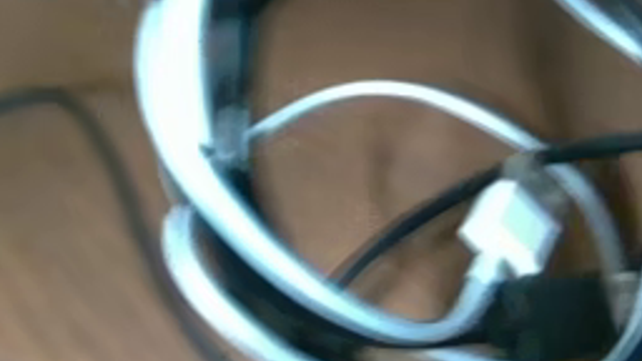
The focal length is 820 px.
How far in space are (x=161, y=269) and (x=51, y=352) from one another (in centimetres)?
4.1

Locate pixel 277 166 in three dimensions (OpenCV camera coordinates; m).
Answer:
(-0.013, -0.004, 0.226)

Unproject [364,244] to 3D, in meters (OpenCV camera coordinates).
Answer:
(0.010, 0.016, 0.208)

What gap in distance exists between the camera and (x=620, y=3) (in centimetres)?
21.0

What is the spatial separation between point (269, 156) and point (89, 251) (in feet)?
0.201

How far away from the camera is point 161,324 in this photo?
0.217m

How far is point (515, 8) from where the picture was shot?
0.223m

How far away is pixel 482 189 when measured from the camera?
0.204m

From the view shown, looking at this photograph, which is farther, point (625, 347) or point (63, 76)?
point (63, 76)

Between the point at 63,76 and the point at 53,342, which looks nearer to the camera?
the point at 53,342

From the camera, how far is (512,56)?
0.710 feet

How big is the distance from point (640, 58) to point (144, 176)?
136 millimetres

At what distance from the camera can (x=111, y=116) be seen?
10.00 inches

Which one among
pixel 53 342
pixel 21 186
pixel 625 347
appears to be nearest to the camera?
pixel 625 347

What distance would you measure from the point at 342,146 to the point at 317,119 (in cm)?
1.2

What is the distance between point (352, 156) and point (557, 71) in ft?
0.179

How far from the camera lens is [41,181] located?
0.830 feet

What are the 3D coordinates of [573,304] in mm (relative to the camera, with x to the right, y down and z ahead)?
(49, 25, 169)

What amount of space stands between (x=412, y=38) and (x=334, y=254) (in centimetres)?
6.4

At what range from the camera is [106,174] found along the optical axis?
0.246 metres

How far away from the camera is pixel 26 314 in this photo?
9.21 inches

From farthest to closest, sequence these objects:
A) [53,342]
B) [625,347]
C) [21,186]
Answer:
[21,186] > [53,342] > [625,347]

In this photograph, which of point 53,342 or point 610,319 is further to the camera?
point 53,342
